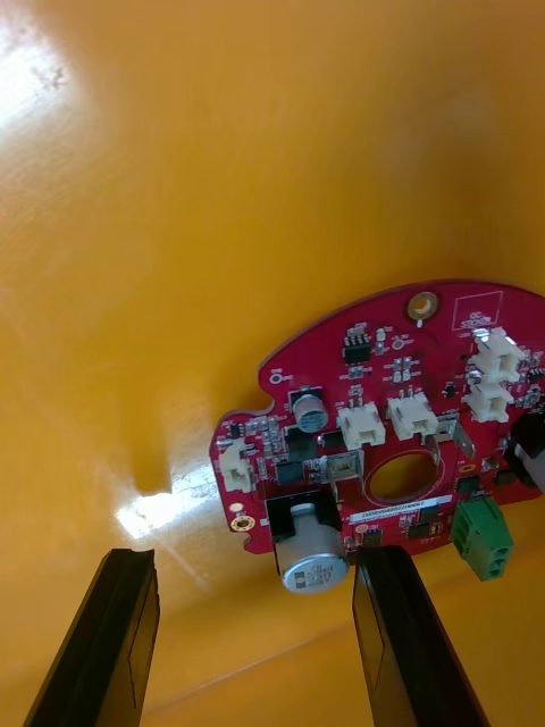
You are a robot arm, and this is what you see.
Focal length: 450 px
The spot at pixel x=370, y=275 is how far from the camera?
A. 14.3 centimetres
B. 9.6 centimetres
B.
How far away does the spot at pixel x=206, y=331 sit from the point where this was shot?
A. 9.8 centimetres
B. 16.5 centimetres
A.
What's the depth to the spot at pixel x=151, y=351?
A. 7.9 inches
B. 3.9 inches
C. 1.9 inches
B.
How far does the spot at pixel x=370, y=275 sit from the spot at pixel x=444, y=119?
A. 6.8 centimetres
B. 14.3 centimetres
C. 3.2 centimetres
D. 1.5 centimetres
C.
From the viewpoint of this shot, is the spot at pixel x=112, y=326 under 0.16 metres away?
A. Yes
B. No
A.
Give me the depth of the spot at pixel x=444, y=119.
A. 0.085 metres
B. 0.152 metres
A.
